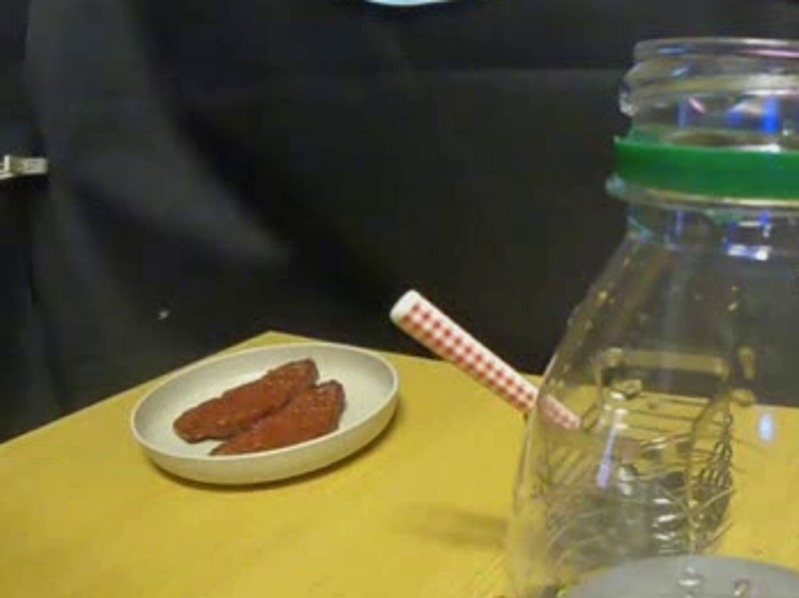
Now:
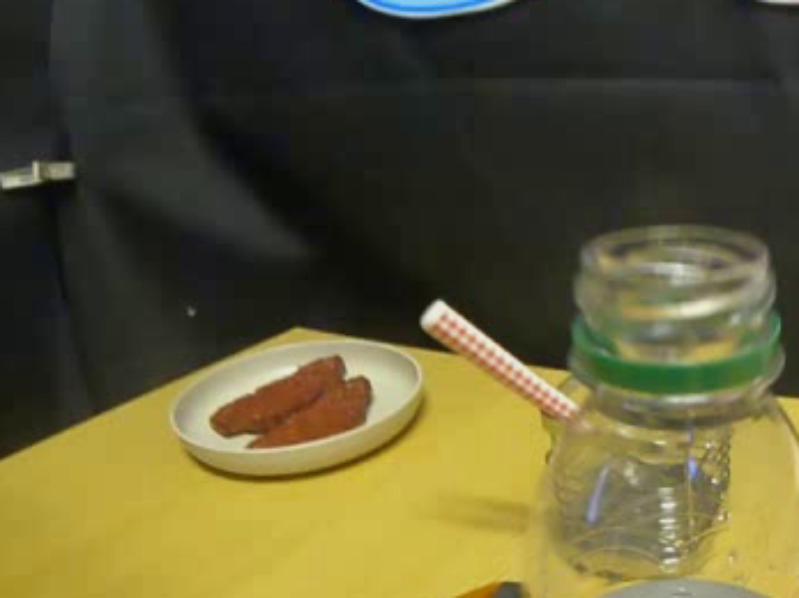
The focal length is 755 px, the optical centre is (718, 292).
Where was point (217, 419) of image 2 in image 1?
[181, 424]
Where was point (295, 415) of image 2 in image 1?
[263, 420]
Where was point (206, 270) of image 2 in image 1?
[178, 269]
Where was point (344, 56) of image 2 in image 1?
[324, 47]
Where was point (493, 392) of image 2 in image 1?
[474, 397]
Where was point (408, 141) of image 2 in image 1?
[389, 135]
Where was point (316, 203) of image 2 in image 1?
[292, 201]
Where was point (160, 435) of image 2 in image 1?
[123, 440]
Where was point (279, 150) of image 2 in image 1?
[256, 145]
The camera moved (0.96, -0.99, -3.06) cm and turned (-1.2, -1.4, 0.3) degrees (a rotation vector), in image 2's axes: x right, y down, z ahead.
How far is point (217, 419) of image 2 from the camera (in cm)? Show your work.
Match in image 1: (181, 424)
Lens distortion: too large to triangulate
Estimated depth ≈ 46.8 cm
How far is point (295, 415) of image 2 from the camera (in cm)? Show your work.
Match in image 1: (263, 420)
Lens distortion: too large to triangulate
Estimated depth ≈ 47.4 cm
